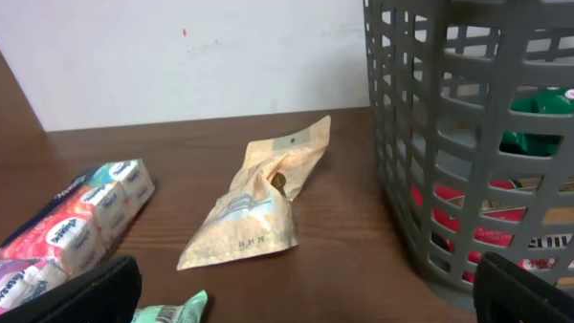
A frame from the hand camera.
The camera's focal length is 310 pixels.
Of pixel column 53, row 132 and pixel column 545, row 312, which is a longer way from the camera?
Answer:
pixel column 53, row 132
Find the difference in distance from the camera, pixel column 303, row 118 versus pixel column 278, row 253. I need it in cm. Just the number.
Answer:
28.5
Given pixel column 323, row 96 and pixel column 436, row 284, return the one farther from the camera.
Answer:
pixel column 323, row 96
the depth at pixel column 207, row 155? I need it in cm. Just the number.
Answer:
51.7
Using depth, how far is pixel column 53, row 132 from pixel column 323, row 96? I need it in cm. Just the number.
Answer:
58.5
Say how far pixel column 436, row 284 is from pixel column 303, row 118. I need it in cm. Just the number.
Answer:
40.3
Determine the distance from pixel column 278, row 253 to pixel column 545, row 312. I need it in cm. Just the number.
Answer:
27.6
